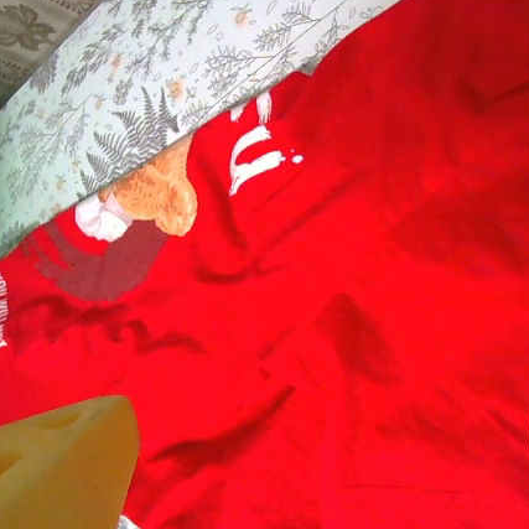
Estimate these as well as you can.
Prompt: how far in front of the tool tip is the red cloth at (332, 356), along the approach
1. 3.0 in
2. 5.0 in
Response: 2

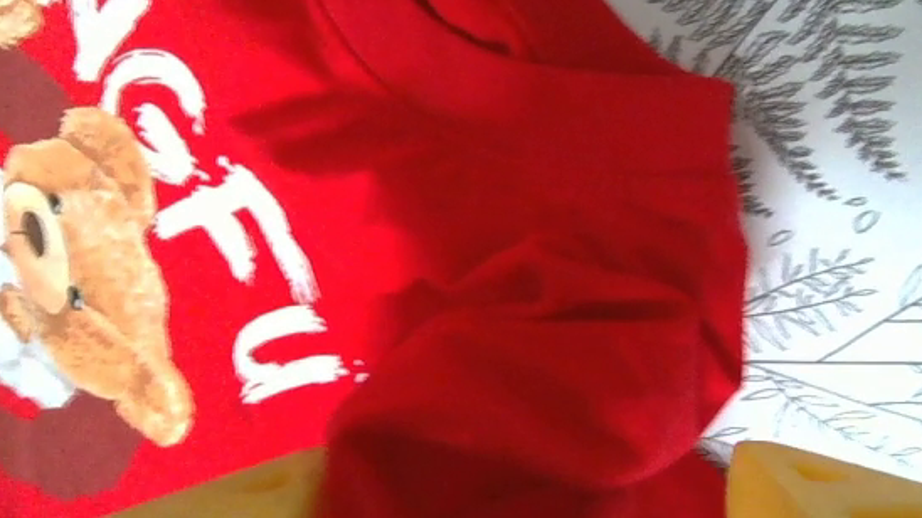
Prompt: how far in front of the tool tip is the red t-shirt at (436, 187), along the approach
1. 6.7 in
2. 3.1 in
Response: 2

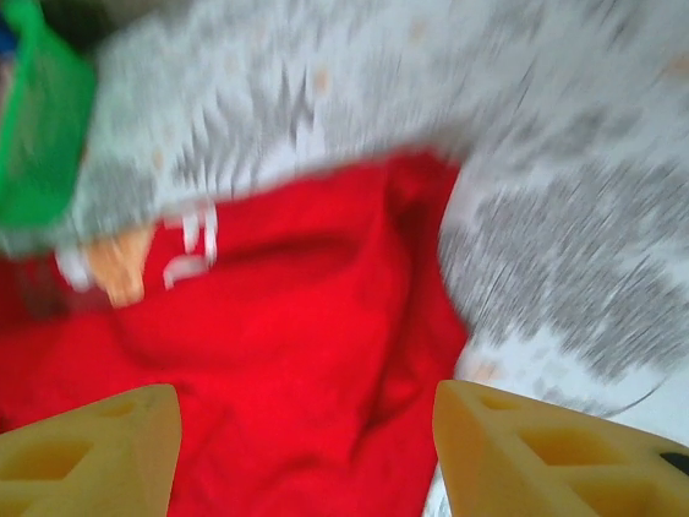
Prompt: how far in front of the tool tip is the red cloth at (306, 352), along the approach
1. 11.2 in
2. 5.8 in
3. 3.0 in
4. 21.6 in
Response: 2

